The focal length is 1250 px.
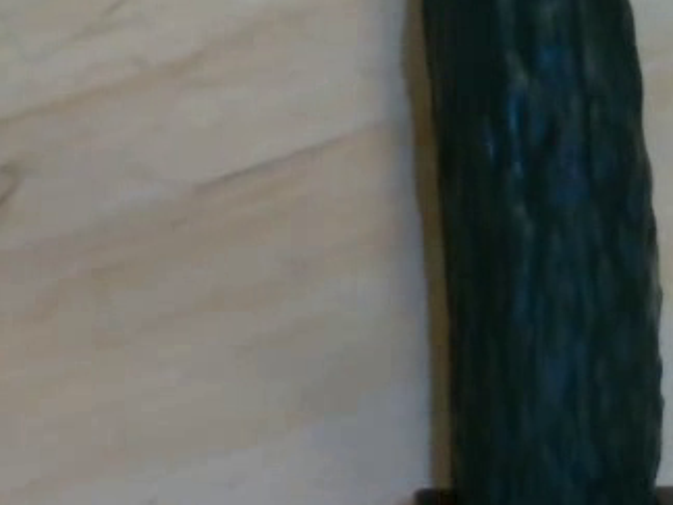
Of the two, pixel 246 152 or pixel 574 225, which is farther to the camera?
pixel 246 152

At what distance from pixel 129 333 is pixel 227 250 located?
2.3 cm

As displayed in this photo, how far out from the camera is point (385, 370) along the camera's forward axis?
21.5 centimetres

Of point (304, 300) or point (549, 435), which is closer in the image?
point (549, 435)

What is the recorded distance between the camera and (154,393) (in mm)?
217

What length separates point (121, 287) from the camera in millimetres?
222

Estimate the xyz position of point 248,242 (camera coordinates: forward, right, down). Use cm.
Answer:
(22.2, -1.6, -0.2)

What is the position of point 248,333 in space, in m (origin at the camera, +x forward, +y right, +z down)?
(0.219, -0.015, 0.014)

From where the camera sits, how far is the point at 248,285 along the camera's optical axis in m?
0.22

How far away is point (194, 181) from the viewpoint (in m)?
0.23

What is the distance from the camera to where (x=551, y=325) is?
6.51 inches

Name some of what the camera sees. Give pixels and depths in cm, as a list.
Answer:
- pale wooden board (34, 262): 22.4 cm
- dark green cucumber (543, 262): 16.7 cm

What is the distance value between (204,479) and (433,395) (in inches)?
1.64

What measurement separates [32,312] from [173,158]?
37mm

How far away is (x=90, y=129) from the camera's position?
22.9 cm

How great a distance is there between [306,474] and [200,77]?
7.4cm

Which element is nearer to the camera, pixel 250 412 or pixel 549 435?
pixel 549 435

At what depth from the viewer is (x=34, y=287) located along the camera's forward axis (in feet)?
0.73
